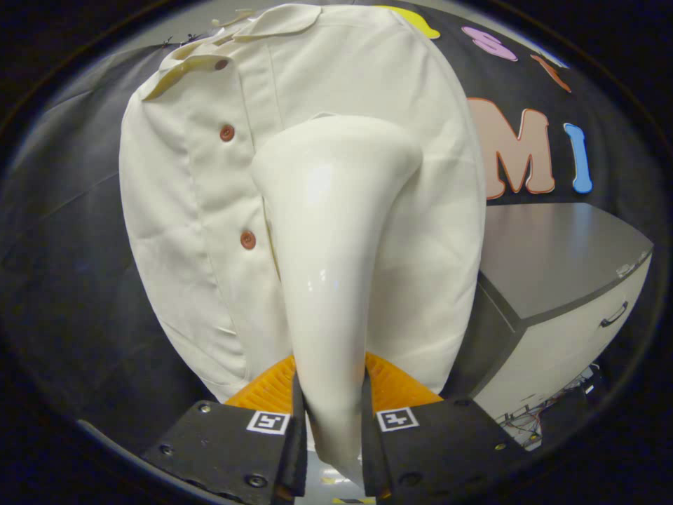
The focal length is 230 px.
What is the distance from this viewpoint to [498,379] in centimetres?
18.4

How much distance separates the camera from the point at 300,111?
0.439 ft

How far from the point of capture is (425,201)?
14.3cm

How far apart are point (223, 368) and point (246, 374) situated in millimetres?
41

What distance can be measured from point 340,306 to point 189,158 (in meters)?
0.192

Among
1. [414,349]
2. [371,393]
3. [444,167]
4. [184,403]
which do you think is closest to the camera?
[371,393]

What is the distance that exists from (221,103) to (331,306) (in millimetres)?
203

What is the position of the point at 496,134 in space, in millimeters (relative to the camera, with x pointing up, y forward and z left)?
(350, 397, -403)

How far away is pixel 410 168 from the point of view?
0.410 ft

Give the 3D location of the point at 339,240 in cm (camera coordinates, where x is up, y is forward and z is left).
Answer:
(0.6, 10.2, -0.1)

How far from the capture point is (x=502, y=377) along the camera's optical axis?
0.600 feet

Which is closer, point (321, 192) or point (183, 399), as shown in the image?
point (321, 192)

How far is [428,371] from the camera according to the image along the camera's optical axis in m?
0.182

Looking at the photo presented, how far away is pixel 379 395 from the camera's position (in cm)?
8.3

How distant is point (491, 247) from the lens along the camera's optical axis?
0.251m

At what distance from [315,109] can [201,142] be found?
10.3 centimetres

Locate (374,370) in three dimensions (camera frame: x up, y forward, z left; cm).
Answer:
(-7.3, 10.7, -2.1)

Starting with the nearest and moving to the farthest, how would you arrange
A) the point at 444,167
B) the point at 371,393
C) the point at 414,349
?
the point at 371,393 < the point at 444,167 < the point at 414,349

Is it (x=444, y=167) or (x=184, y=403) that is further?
(x=184, y=403)

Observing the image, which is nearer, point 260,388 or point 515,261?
point 260,388

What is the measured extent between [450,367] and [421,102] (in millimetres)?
271

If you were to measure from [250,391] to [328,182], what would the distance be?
121mm

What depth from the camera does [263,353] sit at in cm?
21.0
